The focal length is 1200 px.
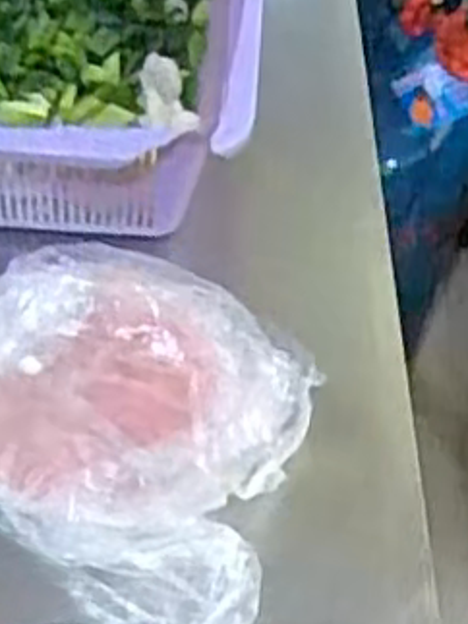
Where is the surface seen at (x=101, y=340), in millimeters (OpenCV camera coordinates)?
(-63, 14, 566)

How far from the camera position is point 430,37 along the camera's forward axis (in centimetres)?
118.3

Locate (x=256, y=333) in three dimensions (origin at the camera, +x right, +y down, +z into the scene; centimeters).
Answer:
(1.0, 1.0, 55.4)

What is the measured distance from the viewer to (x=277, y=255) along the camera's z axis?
1.21m

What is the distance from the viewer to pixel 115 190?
0.65 meters

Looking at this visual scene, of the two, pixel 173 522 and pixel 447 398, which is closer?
pixel 173 522

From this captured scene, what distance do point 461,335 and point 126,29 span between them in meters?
0.84

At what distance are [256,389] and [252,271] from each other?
2.255 feet

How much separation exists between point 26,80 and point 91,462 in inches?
10.76

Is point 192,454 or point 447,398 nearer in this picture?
point 192,454

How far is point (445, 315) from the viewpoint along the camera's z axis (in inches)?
57.70

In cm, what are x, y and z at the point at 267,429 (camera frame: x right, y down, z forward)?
(1.5, 5.2, 53.0)

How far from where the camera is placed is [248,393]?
1.775 ft

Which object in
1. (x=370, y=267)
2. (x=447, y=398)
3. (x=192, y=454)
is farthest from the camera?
(x=447, y=398)

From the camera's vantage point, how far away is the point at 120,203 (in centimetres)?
66.4

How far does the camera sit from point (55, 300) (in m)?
0.57

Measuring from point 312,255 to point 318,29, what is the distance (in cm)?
27.6

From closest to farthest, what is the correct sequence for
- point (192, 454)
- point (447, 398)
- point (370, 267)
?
point (192, 454)
point (370, 267)
point (447, 398)

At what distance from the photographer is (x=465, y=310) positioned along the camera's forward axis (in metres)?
1.45

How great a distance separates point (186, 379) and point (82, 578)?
0.329ft

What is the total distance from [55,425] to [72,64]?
10.25 inches

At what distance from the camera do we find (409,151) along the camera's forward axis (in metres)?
1.24
